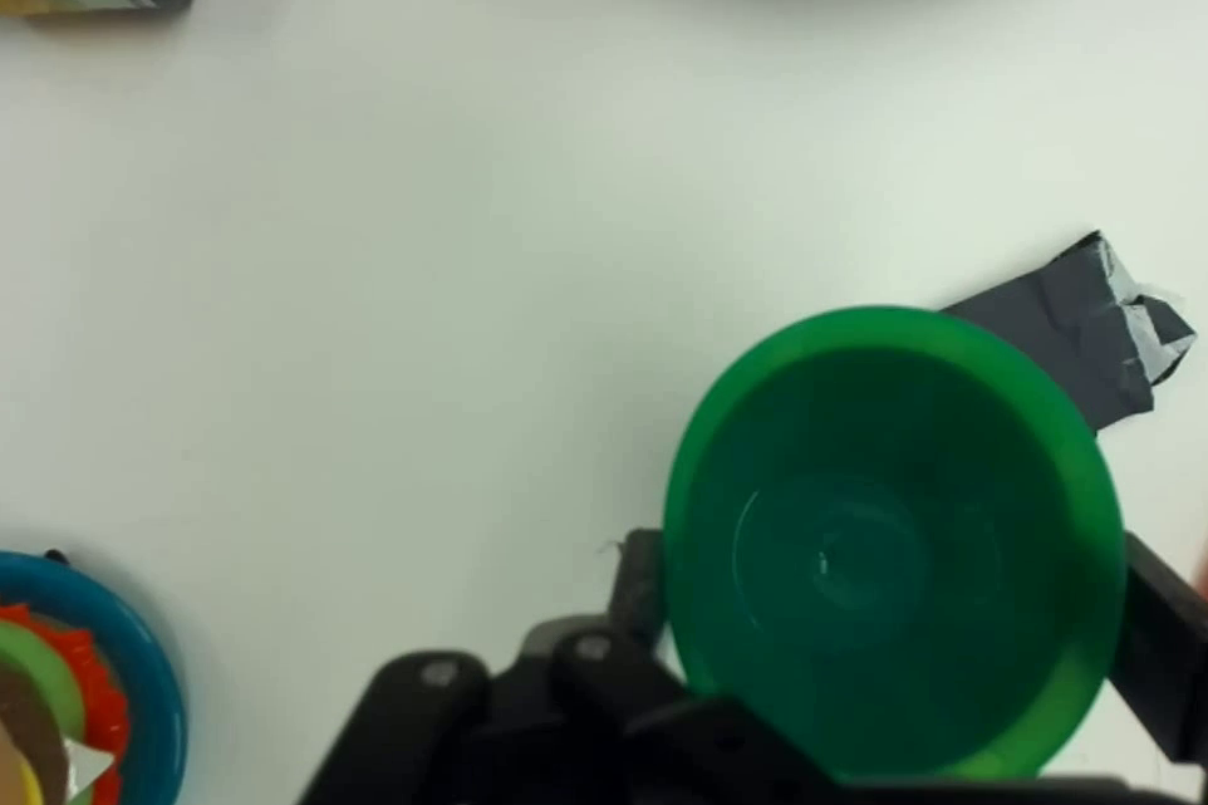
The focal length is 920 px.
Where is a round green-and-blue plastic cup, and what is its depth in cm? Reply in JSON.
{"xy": [897, 569], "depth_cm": 18.1}
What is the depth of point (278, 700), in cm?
26.1
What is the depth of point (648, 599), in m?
0.13
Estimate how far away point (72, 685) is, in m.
0.23
